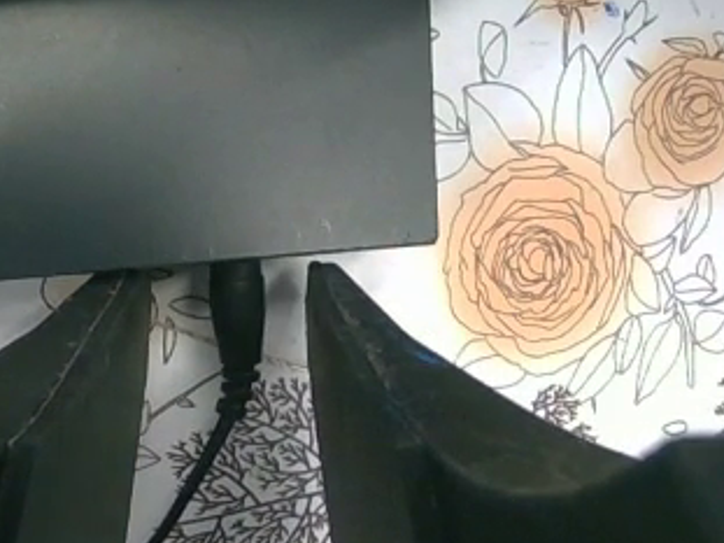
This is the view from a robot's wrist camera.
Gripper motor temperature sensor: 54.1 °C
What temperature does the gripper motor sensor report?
The gripper motor sensor reports 54.1 °C.

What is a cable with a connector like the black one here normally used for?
Carrying power or signals to a device

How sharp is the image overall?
Slightly soft and low-resolution

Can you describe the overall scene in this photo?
A dark grey box-like object with a straight edge lies on a white surface printed with outlined flowers, leaves and branches, some of the flowers tinted orange. A black cable with a ribbed collar runs up to the object's lower edge. Two dark gripper fingers reach in from the bottom, one on each side of the cable.

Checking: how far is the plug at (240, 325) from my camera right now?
About 0.144 meters.

